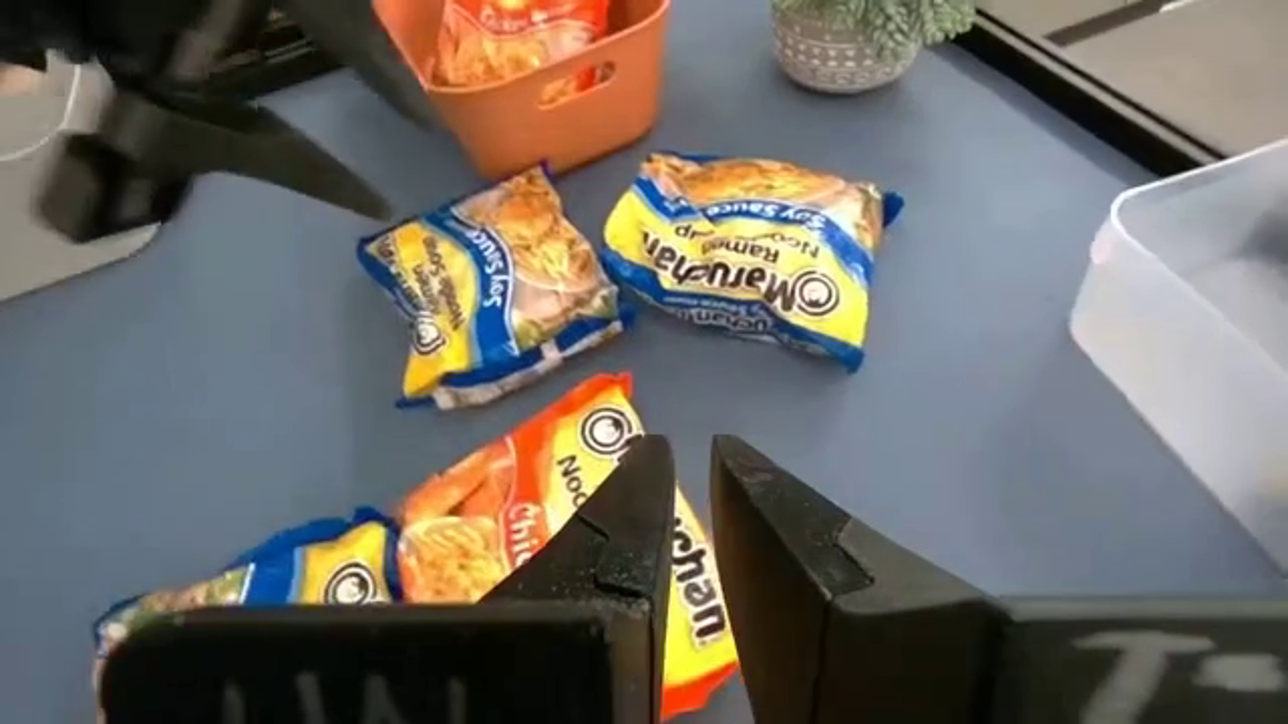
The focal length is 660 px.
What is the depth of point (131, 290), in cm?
38.0
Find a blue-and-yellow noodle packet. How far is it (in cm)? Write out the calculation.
Pixel: (739, 234)
Edges: (611, 213), (870, 280)
Size in pixels = sqrt((870 - 611)**2 + (280 - 213)**2) = 268 px
Physical size ~ 11.9 cm
Depth = focal length * physical size / size in pixels = 660 * 11.9 / 268 = 29.3 cm
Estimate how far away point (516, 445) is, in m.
0.27
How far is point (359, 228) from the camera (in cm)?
38.8
